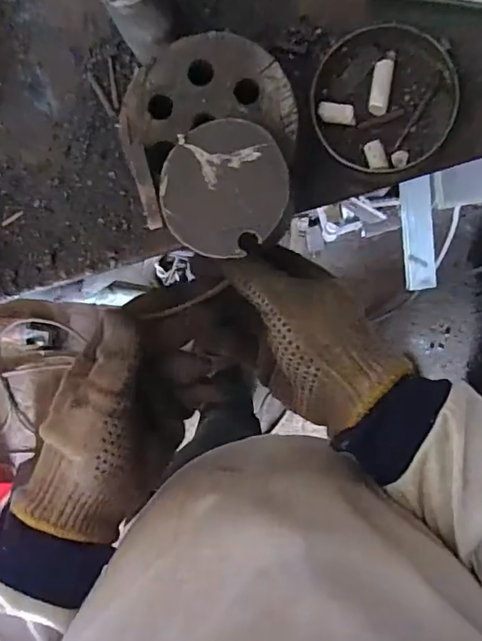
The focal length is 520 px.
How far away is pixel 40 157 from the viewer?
0.380 m

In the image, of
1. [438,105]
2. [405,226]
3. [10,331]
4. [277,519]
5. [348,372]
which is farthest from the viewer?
[10,331]

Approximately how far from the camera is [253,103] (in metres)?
0.317

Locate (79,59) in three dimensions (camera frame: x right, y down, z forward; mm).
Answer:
(-114, -183, 378)

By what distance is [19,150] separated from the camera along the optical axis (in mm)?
383

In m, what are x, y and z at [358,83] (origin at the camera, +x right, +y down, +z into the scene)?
(0.077, -0.155, 0.349)

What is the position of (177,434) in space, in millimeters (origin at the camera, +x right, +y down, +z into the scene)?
(-45, 81, 366)

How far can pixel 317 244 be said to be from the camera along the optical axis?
1.209 metres

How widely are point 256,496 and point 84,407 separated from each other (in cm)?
11.2

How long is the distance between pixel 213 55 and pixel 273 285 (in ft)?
0.466

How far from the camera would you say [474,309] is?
116.9cm

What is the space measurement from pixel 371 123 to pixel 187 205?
0.473 feet

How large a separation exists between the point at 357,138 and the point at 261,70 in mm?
77

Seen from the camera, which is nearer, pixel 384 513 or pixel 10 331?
pixel 384 513

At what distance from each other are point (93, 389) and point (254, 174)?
15.4cm

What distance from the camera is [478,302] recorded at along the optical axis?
1.164 metres

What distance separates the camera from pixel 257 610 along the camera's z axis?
0.759ft

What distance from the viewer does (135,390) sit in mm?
317

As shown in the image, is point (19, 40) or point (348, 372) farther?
point (19, 40)

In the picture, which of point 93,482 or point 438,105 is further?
point 438,105

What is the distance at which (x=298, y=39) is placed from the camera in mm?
353

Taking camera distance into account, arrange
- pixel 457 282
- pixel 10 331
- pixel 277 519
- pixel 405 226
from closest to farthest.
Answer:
1. pixel 277 519
2. pixel 405 226
3. pixel 457 282
4. pixel 10 331

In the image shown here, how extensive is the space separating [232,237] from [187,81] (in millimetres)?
108
